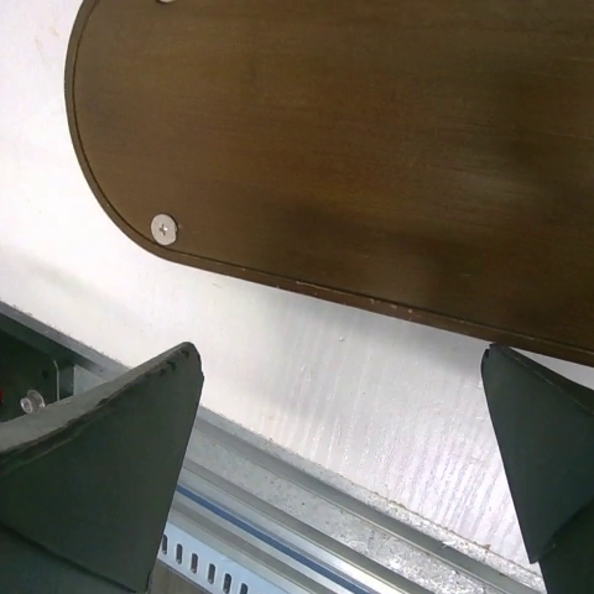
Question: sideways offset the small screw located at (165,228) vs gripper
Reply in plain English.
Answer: Estimate: 7.3 cm to the left.

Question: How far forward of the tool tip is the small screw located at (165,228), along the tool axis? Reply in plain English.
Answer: Around 6.6 cm to go.

